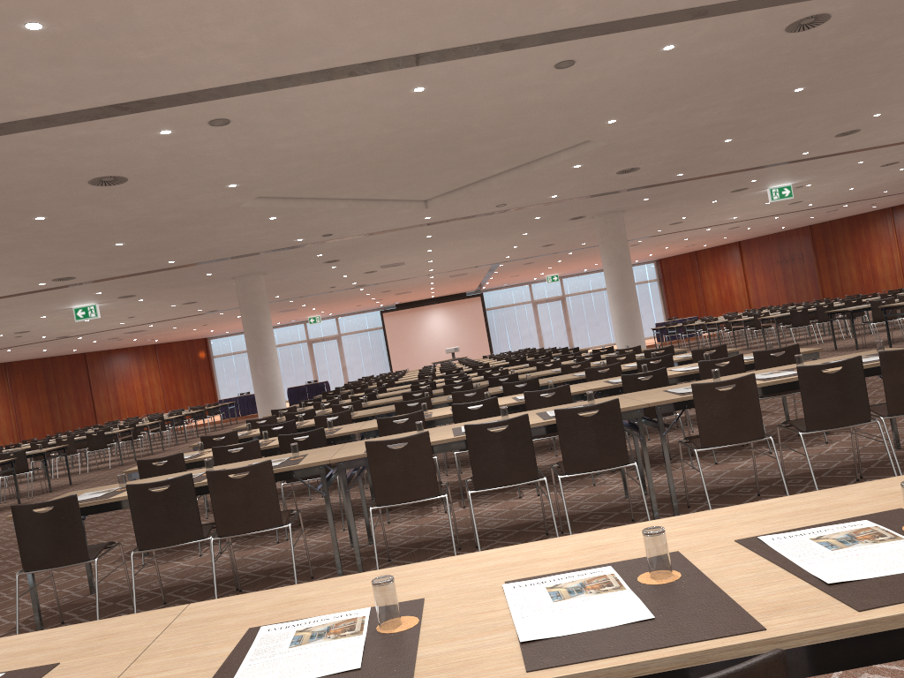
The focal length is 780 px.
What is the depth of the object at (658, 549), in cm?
187.1
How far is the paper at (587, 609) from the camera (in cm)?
181.2
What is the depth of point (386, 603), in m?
1.826
